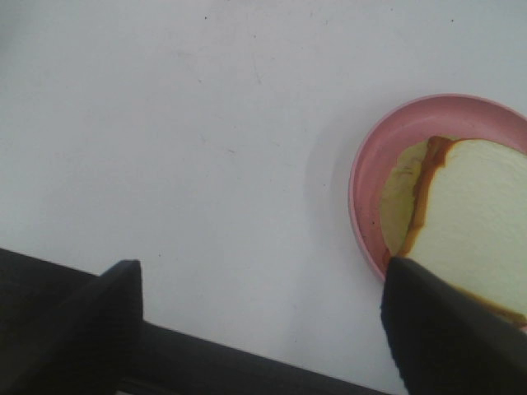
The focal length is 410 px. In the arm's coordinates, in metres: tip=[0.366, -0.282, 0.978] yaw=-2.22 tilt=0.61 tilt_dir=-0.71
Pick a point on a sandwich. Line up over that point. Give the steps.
Sandwich: pixel (469, 222)
Where the gripper would land: (244, 285)
Gap right in the image ≈ 0.176 m
Gap up in the image ≈ 0.048 m
Image right, in the arm's axes = (cos(yaw), sin(yaw)) = (cos(-2.22), sin(-2.22)) = (-0.605, -0.797)
Image up, in the arm's axes = (-sin(yaw), cos(yaw)) = (0.797, -0.605)
Move = gap right × image right + gap up × image up = 0.176 × (-0.605, -0.797) + 0.048 × (0.797, -0.605) = (-0.068, -0.169) m
Goal = tip + move = (0.366, -0.282) + (-0.068, -0.169) = (0.298, -0.451) m
Distance to move = √((-0.068)² + (-0.169)²) = 0.182 m
Lined up to begin with (within 0.02 m)? 0.182 ≥ 0.02, so no
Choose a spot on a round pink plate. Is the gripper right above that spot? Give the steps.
Round pink plate: pixel (362, 164)
Where the gripper would land: (244, 285)
Gap right in the image ≈ 0.107 m
Gap up in the image ≈ 0.106 m
Image right, in the arm's axes = (cos(yaw), sin(yaw)) = (cos(-2.22), sin(-2.22)) = (-0.605, -0.797)
Image up, in the arm's axes = (-sin(yaw), cos(yaw)) = (0.797, -0.605)
Move = gap right × image right + gap up × image up = 0.107 × (-0.605, -0.797) + 0.106 × (0.797, -0.605) = (0.020, -0.149) m
Goal = tip + move = (0.366, -0.282) + (0.020, -0.149) = (0.386, -0.431) m
Distance to move = √(0.020² + (-0.149)²) = 0.150 m
Lined up (within 0.02 m)? 0.150 ≥ 0.02, so no
